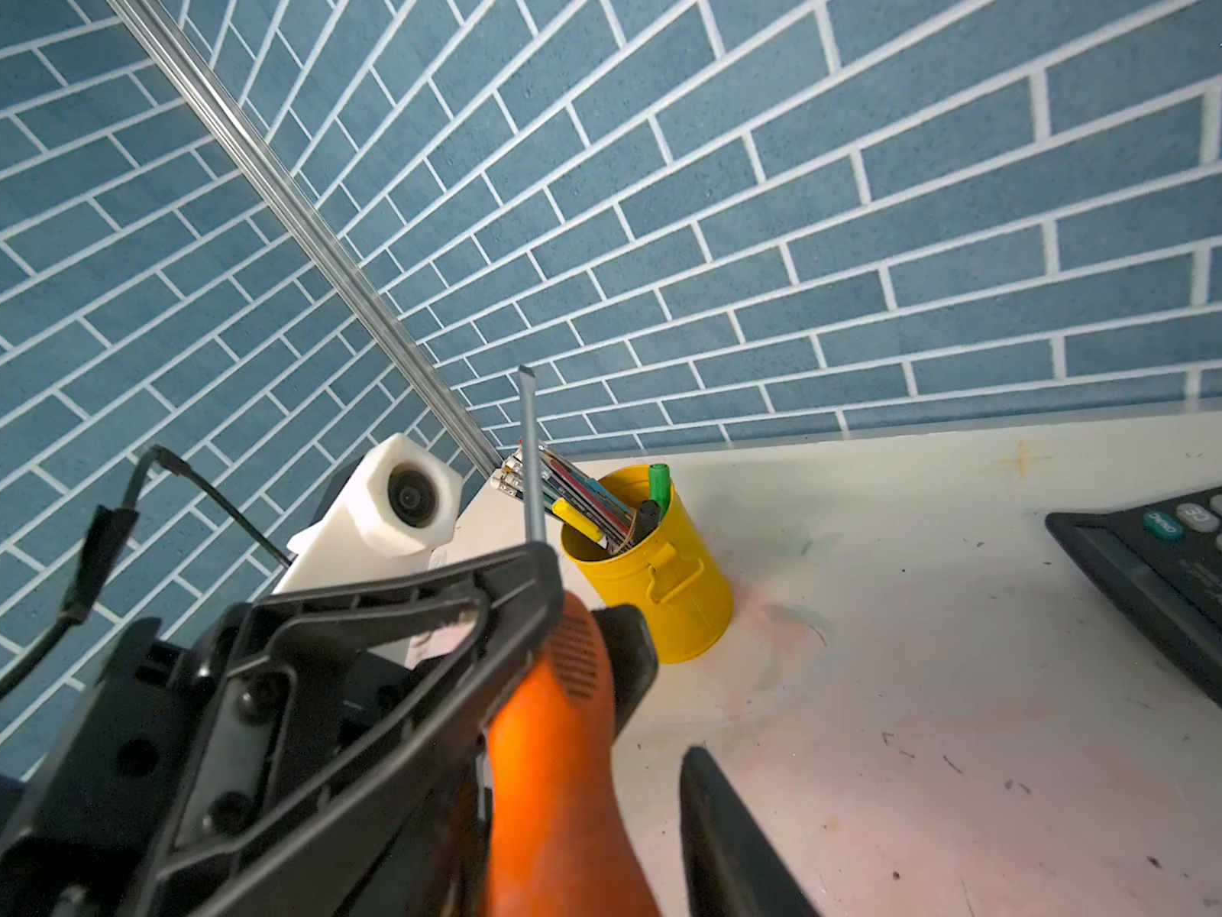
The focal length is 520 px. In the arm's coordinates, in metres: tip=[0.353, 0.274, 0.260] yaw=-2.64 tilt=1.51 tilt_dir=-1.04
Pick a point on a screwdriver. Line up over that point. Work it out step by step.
Screwdriver: pixel (561, 715)
Going straight down, the gripper lands at: (563, 776)
Offset right in the picture ≈ 0.011 m
Offset up in the picture ≈ -0.005 m (measured in the arm's xy plane; from this camera angle, the point appears above the landing spot)
Picture right, in the arm's axes = (cos(yaw), sin(yaw)) = (cos(-2.64), sin(-2.64)) = (-0.877, -0.481)
Picture up, in the arm's axes = (-sin(yaw), cos(yaw)) = (0.481, -0.877)
Move = offset right * picture right + offset up * picture up = 0.011 * (-0.877, -0.481) + (-0.005) * (0.481, -0.877) = (-0.012, -0.001) m
Goal = tip + move = (0.353, 0.274) + (-0.012, -0.001) = (0.341, 0.273) m
Distance to move = sqrt((-0.012)^2 + (-0.001)^2) = 0.012 m
Lined up before the move (within 0.02 m)? 0.012 < 0.02, so yes
